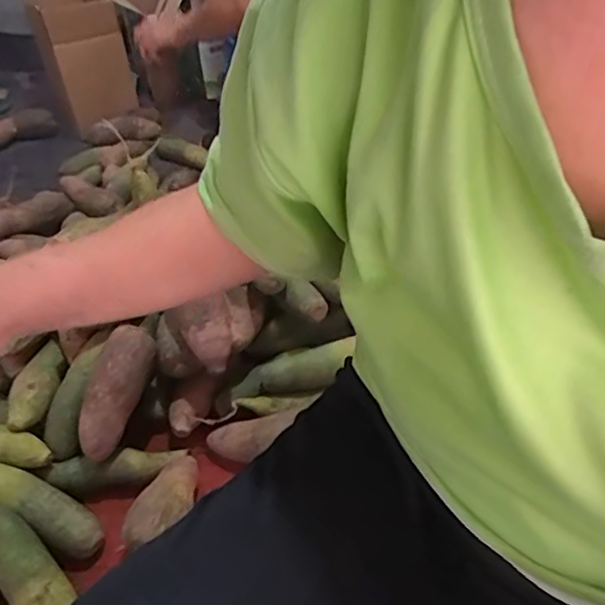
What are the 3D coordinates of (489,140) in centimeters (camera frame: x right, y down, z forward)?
(6.7, -5.8, 20.8)

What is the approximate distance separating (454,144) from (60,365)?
2.415 ft

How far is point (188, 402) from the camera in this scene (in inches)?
33.09

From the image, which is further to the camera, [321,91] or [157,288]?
[157,288]

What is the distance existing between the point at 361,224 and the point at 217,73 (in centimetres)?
144.6

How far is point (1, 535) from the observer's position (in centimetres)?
66.9

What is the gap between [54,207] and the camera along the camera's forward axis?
123.8cm

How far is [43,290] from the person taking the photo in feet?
1.124

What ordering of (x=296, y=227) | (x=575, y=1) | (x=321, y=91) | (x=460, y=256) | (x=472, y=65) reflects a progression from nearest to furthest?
(x=575, y=1) < (x=472, y=65) < (x=460, y=256) < (x=321, y=91) < (x=296, y=227)

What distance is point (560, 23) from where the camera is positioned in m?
0.180

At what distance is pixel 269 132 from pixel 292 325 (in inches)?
24.97

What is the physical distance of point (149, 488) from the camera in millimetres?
728

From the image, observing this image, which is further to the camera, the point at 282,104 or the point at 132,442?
the point at 132,442

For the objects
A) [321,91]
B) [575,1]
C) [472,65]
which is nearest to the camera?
[575,1]

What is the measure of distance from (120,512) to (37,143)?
1468mm

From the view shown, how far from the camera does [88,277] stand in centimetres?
36.3

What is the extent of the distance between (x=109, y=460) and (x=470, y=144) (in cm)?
70.6

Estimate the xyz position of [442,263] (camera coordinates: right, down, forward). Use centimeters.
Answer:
(5.6, -1.5, 23.2)

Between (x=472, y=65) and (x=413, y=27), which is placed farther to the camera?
(x=413, y=27)

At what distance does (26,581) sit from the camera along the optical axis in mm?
651

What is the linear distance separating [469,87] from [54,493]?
2.361 feet

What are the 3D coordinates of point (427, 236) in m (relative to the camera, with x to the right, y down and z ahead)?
(0.050, -0.026, 0.233)

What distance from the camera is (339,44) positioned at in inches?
9.81
